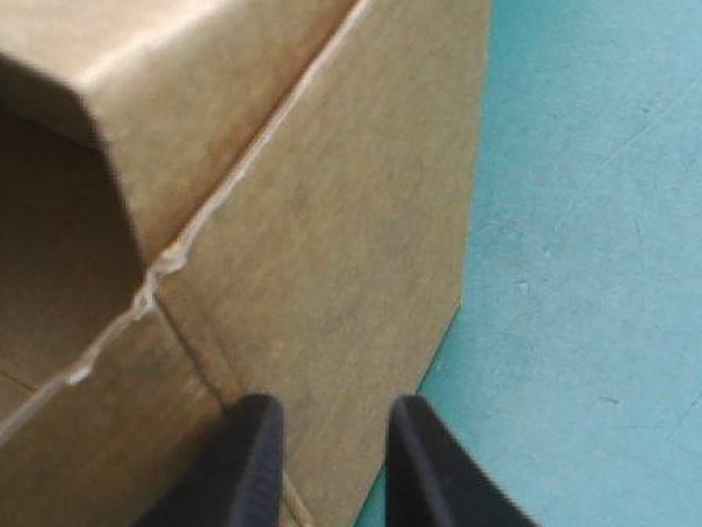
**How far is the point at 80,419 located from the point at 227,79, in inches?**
1.6

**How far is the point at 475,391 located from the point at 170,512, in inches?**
7.6

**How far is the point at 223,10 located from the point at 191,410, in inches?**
2.1

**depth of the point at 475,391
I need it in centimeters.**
26.7

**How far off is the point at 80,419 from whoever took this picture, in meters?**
0.088

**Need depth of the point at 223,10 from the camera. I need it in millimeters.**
80

